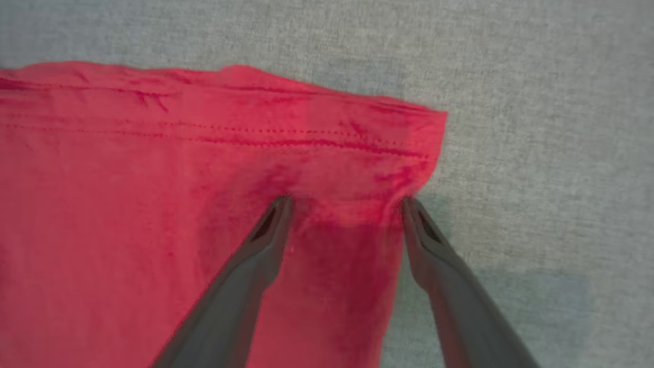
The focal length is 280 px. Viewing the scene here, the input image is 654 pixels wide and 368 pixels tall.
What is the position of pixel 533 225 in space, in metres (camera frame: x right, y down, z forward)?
(0.081, 0.016, 0.105)

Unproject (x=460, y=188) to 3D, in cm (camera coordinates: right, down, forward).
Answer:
(5.4, 0.2, 10.9)

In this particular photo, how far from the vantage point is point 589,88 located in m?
0.101

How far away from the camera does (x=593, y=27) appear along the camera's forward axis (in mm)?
100

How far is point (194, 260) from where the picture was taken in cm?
11.8

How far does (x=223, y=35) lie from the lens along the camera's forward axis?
0.377ft

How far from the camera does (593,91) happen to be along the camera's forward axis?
0.330 ft

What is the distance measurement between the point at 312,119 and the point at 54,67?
0.376 feet

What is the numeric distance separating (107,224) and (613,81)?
8.51 inches

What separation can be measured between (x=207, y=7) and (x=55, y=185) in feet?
0.338

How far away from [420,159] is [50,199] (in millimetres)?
161

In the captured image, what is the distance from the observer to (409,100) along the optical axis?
10.8cm

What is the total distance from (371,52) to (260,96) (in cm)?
4.9

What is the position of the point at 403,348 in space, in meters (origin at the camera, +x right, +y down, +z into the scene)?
(0.033, 0.069, 0.116)

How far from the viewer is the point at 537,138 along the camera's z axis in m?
0.105

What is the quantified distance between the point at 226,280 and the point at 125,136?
0.292ft

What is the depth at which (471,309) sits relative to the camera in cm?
6.3

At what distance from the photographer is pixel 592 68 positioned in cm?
10.0
